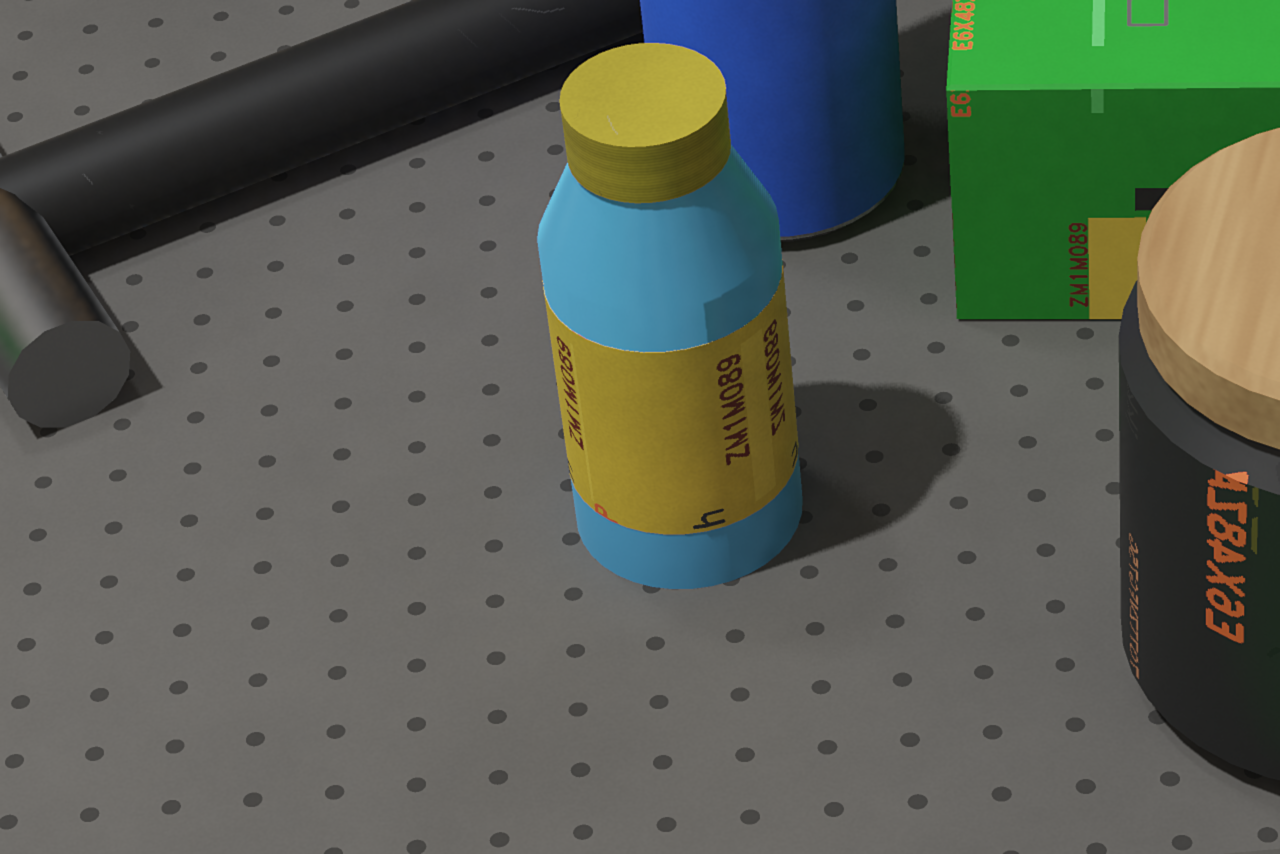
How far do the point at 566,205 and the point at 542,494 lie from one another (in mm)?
87

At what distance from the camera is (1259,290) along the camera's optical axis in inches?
25.75

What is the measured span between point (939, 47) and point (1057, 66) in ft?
0.360

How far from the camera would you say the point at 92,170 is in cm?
82.6

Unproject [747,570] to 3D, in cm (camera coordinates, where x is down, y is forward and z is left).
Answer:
(2.8, 75.1, -2.1)

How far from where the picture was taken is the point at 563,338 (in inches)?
28.35

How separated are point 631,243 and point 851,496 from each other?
9.2 centimetres

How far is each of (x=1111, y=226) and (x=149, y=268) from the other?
0.209m

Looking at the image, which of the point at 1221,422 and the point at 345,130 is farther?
the point at 345,130

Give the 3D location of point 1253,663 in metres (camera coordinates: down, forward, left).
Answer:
(0.041, 0.677, -0.107)

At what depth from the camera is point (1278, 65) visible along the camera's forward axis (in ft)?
2.475

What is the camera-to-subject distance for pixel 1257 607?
66.7cm

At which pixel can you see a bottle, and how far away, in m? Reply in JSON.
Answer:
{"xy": [668, 326], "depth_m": 0.705}

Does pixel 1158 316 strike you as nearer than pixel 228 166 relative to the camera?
Yes

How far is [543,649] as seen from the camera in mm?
742

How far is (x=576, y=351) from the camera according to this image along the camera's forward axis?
718 millimetres

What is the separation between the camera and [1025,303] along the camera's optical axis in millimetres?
795

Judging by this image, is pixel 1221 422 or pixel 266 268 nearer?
pixel 1221 422
